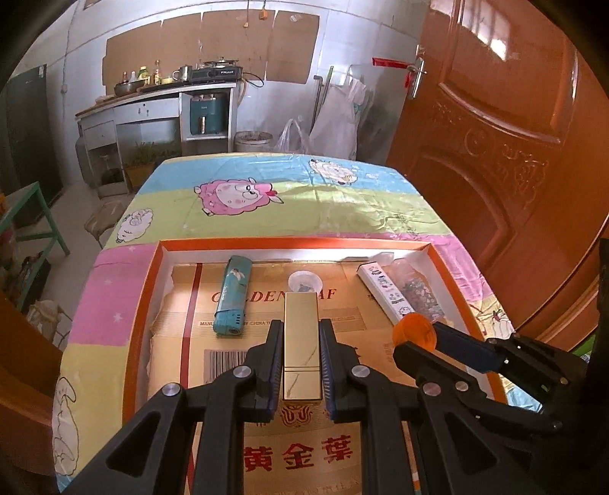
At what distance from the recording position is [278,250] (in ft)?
0.743

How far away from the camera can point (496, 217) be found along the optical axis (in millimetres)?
438

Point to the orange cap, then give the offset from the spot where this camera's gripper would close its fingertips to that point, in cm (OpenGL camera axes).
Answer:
[414,335], offset (7.0, -0.8, 0.1)

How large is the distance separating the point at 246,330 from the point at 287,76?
6.339 ft

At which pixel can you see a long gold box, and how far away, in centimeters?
[302,339], 10.9 centimeters

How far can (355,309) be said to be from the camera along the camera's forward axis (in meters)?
0.209

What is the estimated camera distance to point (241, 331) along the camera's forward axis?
6.74 inches

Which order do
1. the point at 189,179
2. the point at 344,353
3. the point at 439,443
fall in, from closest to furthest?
the point at 439,443, the point at 344,353, the point at 189,179

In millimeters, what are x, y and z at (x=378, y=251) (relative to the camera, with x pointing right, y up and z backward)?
(84, 16, -248)

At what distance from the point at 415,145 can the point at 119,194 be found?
195.1cm

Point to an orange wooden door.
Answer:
(495, 133)

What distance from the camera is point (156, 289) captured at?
0.176 metres

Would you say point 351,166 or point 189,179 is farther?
point 351,166

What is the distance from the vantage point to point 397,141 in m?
0.806

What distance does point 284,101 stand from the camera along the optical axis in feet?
4.894

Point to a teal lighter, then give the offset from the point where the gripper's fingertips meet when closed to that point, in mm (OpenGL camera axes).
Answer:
(233, 301), offset (-55, 7, -50)

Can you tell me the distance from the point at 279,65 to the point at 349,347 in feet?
6.499

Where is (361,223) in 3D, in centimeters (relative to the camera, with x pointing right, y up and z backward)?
(8.0, 5.9, -31.2)

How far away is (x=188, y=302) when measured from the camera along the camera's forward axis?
187 millimetres

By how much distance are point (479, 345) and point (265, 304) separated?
16.8 cm

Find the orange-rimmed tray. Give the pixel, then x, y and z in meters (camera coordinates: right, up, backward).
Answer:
[289,243], at (-0.012, 0.022, -0.223)

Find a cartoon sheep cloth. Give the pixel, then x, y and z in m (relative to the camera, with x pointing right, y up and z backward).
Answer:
[282,198], at (-0.029, 0.098, -0.326)

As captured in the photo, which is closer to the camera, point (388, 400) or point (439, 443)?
point (439, 443)
